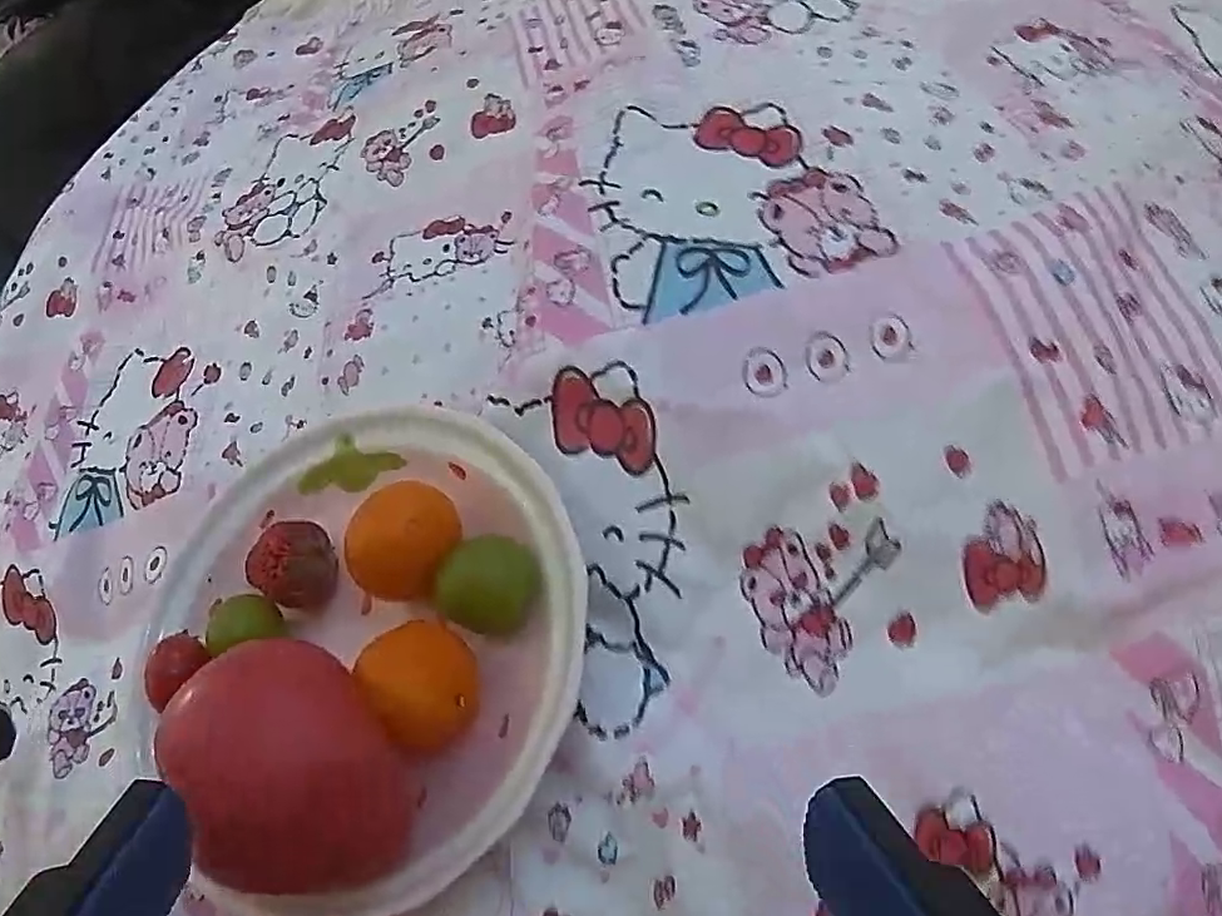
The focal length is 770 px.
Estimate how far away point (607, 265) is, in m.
0.283
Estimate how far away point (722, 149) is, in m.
0.286
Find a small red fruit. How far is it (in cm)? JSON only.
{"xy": [168, 655], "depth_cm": 28.6}
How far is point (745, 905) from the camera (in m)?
0.185
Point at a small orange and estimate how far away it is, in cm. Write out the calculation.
Position in the image: (419, 673)
Endpoints: (390, 629), (456, 735)
Apparent size = √((456 − 390)² + (735 − 629)²) = 125 px
True size ≈ 3.9 cm
Depth = focal length × true size ÷ apparent size = 770 × 3.9 ÷ 125 = 24.0 cm
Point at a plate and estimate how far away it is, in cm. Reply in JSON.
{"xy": [481, 780], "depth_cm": 23.9}
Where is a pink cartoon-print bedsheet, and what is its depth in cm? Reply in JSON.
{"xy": [990, 288], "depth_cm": 20.4}
